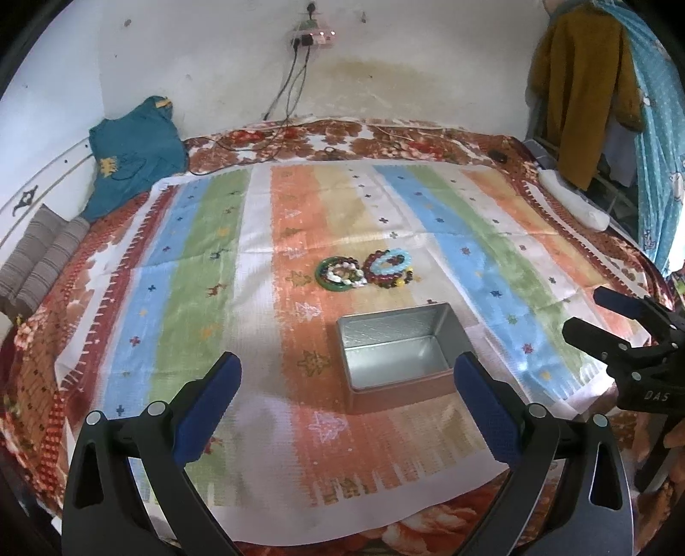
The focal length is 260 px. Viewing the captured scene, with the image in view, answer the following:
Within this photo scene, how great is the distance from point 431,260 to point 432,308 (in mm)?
182

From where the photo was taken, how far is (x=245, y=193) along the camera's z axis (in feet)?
1.97

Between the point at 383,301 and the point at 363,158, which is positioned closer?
the point at 383,301

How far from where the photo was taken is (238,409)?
25.1 centimetres

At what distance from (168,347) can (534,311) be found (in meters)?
0.60

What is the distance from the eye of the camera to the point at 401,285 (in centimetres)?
42.0

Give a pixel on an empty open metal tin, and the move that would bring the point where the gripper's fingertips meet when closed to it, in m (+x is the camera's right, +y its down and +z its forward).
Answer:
(396, 350), offset (0.064, 0.054, 0.199)

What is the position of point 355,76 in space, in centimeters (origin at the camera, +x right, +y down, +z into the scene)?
(3.4, -84.2, 83.6)

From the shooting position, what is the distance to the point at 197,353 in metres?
0.30

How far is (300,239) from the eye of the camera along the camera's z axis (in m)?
0.49

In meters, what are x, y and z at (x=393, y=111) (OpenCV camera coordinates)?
(0.204, -0.752, 0.971)

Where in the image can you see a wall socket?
(310, 36)

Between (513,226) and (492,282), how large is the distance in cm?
28.8

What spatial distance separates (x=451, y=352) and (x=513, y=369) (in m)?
0.12

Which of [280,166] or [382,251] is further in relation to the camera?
[280,166]

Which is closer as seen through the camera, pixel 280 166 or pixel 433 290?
pixel 433 290

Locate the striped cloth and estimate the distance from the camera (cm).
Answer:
(206, 273), 40.5 cm

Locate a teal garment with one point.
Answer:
(132,154)

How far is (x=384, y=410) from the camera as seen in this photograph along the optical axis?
273 mm

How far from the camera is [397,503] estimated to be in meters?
0.19

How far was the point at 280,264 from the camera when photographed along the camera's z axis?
434mm
